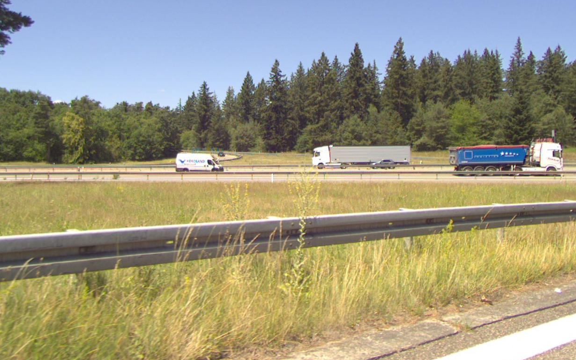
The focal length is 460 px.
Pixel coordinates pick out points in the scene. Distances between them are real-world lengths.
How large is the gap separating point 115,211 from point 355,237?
19.3 ft

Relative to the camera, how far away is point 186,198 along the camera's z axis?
541 inches

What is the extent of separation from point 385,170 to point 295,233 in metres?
56.4

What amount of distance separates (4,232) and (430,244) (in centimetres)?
650

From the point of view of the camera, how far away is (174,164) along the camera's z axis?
201 feet

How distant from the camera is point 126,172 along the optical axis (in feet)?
197

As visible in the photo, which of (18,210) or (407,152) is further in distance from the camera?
(407,152)

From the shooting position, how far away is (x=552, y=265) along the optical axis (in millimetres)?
5987

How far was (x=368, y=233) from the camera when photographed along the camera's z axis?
5193mm

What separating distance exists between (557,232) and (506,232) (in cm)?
83

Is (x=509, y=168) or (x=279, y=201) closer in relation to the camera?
(x=279, y=201)

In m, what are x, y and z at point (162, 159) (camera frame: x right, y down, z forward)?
(-17.04, -2.69, 61.24)

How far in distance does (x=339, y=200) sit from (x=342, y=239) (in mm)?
10593

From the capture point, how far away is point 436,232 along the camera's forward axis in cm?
612

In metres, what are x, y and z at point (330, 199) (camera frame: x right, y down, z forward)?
(1.35, 0.60, 15.41)

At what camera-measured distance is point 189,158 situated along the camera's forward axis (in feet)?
201

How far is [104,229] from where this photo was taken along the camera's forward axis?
8093 mm

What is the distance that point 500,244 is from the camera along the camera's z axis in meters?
5.84

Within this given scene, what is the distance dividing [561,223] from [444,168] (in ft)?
149

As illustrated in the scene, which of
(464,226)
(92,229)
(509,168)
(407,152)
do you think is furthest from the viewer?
(407,152)

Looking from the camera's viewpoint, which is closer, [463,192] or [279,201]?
[279,201]

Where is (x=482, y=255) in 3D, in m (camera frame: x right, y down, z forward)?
(2.21, 0.82, 5.56)

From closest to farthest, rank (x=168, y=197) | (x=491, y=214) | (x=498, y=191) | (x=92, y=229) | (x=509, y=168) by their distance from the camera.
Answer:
(x=491, y=214) < (x=92, y=229) < (x=168, y=197) < (x=498, y=191) < (x=509, y=168)
